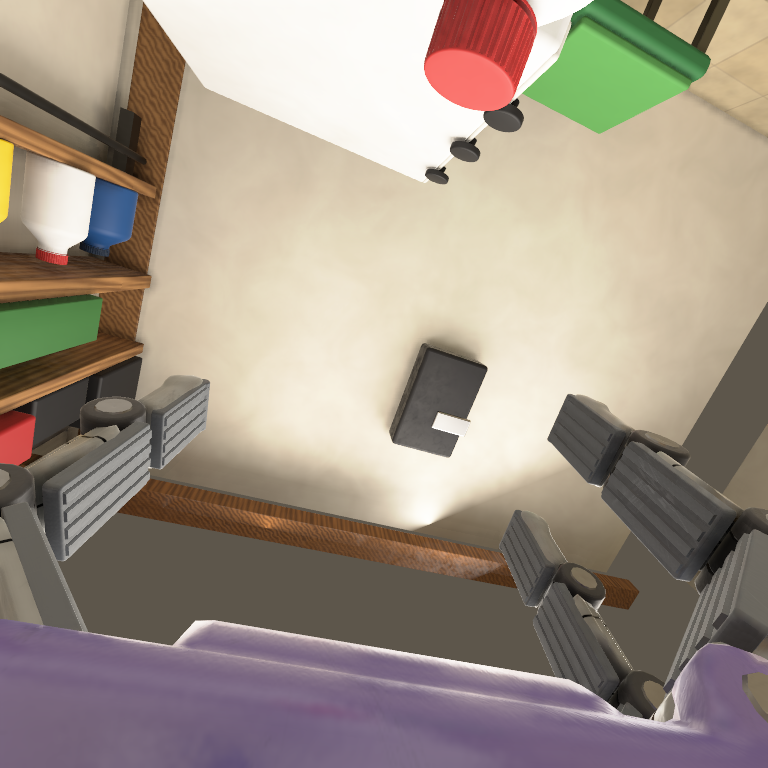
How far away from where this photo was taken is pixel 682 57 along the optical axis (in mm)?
1070

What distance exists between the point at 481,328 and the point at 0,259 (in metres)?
1.912

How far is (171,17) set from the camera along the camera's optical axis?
74.3cm

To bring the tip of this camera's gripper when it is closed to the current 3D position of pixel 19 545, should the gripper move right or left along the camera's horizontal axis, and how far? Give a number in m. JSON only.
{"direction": "left", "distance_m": 0.057}

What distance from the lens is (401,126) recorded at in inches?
33.81

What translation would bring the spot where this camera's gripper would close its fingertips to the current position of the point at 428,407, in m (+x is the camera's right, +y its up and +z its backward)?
(0.235, -0.100, -1.789)

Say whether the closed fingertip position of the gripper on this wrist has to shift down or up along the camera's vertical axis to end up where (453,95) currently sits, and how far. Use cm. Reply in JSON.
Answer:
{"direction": "up", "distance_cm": 18.6}

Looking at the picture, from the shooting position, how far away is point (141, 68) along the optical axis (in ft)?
4.912

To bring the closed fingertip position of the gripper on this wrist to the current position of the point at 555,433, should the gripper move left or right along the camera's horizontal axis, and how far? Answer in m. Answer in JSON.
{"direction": "right", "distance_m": 0.068}

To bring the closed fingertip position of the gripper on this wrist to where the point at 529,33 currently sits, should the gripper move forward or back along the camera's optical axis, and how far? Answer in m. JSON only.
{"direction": "forward", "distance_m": 0.032}

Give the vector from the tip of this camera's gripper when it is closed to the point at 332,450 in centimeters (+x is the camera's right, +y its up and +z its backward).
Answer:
(-28.9, -35.5, -196.6)

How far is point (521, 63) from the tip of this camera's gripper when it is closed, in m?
0.197

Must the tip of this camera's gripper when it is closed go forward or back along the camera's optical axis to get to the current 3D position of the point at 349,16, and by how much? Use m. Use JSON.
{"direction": "forward", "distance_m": 0.410}

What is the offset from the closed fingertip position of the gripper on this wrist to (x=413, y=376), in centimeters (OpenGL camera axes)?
(15.7, 6.1, -179.3)

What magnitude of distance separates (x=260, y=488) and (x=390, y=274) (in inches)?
54.62

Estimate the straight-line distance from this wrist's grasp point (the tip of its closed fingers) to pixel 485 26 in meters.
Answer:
0.193

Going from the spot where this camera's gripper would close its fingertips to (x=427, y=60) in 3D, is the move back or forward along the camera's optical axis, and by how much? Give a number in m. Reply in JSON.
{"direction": "forward", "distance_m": 0.044}

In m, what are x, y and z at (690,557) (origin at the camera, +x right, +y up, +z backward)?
(0.067, -0.038, -0.082)

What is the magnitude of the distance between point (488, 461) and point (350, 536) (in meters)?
0.966

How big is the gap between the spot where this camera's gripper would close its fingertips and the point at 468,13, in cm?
19.9
